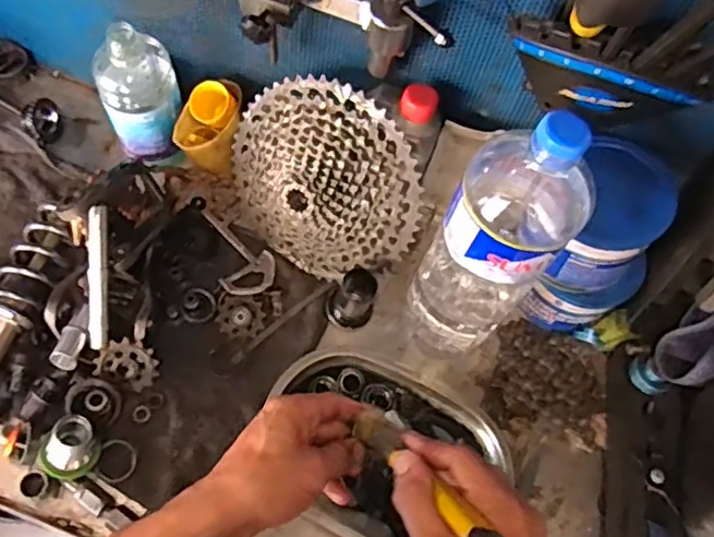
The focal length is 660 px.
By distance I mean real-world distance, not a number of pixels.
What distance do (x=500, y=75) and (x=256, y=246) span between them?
288mm

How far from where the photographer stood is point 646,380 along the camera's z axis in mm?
611

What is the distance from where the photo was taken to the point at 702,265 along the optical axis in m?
0.598

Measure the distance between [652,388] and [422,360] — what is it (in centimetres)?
20.5

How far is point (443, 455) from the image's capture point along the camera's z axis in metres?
0.454

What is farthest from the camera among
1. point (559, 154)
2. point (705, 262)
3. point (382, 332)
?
point (382, 332)

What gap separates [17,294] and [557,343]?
512 mm

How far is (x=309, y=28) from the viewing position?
1.889 ft

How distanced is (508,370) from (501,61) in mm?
292

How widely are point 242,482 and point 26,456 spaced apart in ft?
0.784

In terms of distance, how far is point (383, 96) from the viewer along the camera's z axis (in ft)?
1.932

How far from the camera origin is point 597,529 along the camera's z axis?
0.604 metres

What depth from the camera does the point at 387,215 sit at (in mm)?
594

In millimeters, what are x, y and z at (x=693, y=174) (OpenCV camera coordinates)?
(282, -80, 568)

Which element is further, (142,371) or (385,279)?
(385,279)

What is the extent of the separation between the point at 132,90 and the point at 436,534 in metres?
0.462

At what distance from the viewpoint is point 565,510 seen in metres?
0.610

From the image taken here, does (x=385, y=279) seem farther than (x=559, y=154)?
Yes

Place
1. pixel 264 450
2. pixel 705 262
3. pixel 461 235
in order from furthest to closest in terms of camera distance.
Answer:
pixel 705 262, pixel 461 235, pixel 264 450

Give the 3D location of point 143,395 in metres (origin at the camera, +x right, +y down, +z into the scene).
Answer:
(-0.193, 0.114, 0.595)

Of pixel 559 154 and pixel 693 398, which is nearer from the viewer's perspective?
pixel 559 154

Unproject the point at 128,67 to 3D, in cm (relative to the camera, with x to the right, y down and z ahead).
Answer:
(-20.7, -18.2, 58.6)

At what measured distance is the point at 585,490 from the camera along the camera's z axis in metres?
0.619
